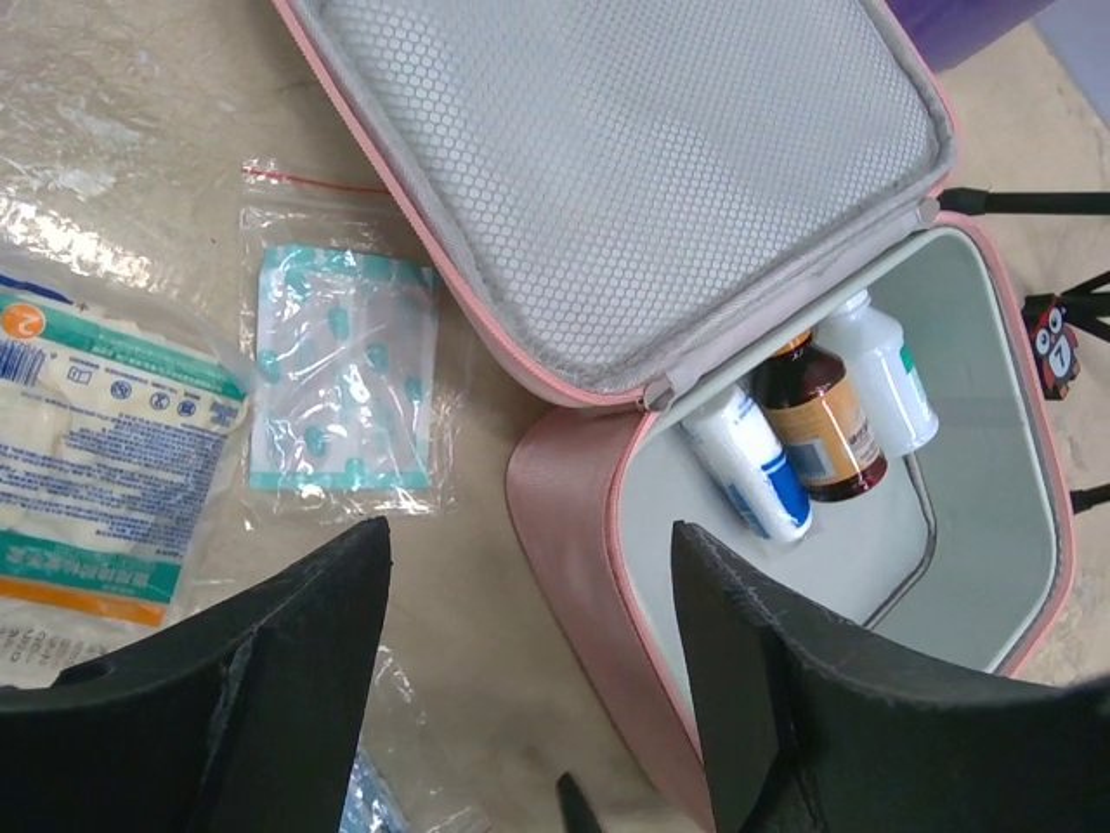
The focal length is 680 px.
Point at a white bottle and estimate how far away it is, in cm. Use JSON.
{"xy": [731, 434], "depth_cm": 30.3}
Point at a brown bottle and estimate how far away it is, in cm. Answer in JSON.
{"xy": [803, 391], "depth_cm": 31.5}
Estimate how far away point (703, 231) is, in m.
0.24
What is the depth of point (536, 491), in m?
0.27
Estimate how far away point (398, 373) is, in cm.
26.2
